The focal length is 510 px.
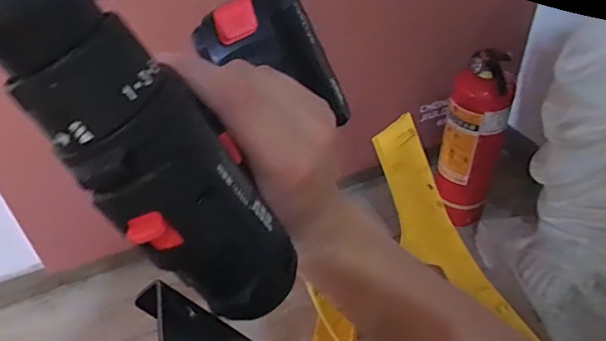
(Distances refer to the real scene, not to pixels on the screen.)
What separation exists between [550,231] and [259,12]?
2.903 feet

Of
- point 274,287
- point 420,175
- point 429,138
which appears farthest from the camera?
point 429,138

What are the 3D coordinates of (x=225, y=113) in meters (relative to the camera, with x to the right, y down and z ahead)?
(-0.033, -0.025, 0.220)

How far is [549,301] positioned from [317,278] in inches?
33.46

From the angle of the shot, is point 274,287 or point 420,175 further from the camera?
point 420,175

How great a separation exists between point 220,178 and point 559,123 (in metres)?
0.780

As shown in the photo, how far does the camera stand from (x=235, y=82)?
22.5 centimetres

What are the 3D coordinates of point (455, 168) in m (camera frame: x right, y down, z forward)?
(0.336, -0.004, 1.126)

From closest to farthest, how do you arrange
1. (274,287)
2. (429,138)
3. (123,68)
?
(123,68) → (274,287) → (429,138)

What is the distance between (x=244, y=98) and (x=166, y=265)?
78mm

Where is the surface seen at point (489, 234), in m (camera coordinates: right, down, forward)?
(0.419, 0.144, 1.150)

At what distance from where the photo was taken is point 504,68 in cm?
105.3

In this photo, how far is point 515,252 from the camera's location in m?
1.059

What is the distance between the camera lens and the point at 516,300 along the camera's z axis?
1.029 meters

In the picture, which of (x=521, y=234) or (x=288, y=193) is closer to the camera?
(x=288, y=193)

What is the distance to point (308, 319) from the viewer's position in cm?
110.2

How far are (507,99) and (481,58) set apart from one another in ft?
0.314

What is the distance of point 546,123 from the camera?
846 millimetres

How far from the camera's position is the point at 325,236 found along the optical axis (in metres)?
0.287

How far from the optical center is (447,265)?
3.282ft

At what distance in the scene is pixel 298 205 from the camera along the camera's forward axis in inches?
9.94

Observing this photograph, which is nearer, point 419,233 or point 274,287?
point 274,287

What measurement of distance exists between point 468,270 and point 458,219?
239mm
